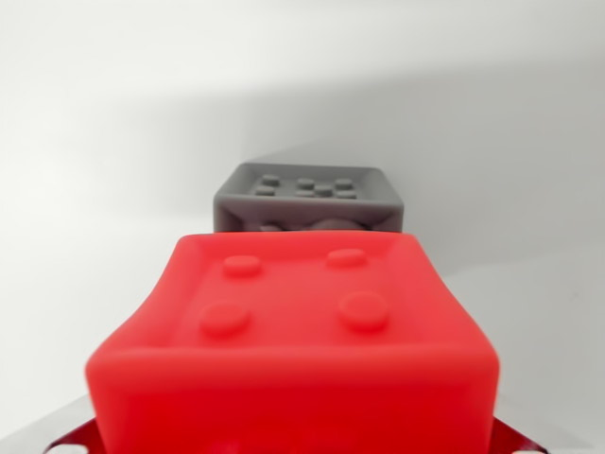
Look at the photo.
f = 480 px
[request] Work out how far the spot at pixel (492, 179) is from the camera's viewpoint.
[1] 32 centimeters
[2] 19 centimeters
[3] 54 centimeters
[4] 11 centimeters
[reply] [2]
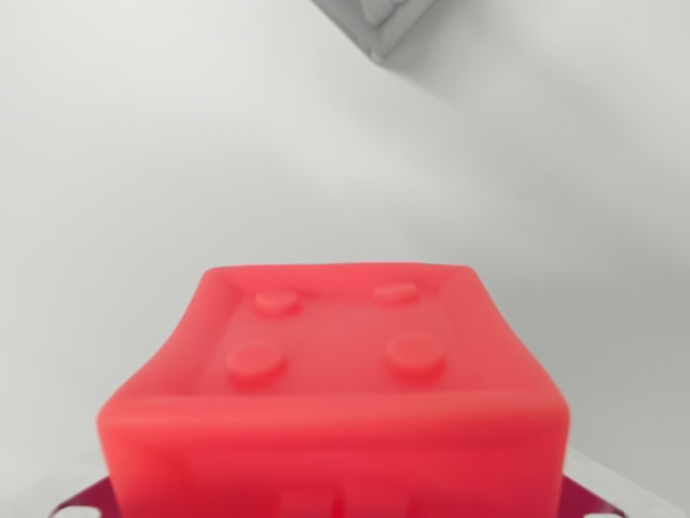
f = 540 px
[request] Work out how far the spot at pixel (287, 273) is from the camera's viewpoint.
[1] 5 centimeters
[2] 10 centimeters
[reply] [2]
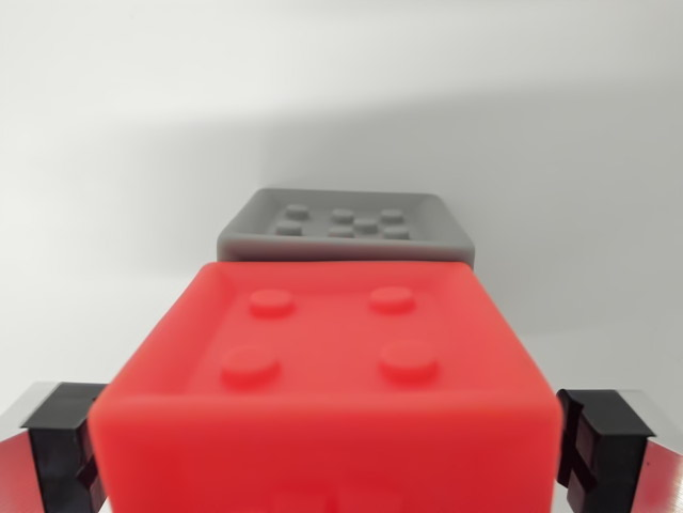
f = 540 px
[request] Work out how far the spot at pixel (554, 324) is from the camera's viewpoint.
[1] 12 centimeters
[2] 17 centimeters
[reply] [2]
